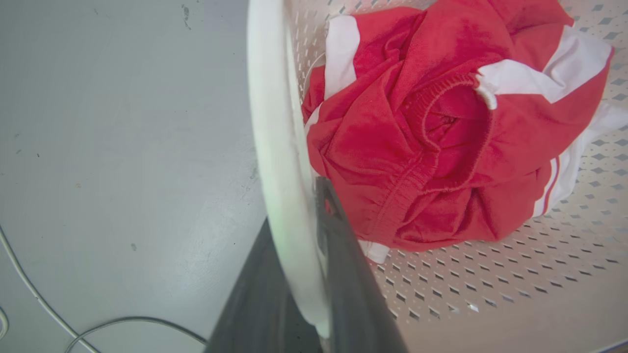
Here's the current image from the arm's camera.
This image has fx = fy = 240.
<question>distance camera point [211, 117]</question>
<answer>It's 0.396m away.</answer>
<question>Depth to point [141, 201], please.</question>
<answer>0.396m, roughly.</answer>
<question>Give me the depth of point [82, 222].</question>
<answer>Roughly 0.410m.</answer>
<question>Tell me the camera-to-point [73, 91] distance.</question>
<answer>It's roughly 0.391m from the lens.</answer>
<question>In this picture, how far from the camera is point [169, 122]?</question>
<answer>Approximately 0.396m.</answer>
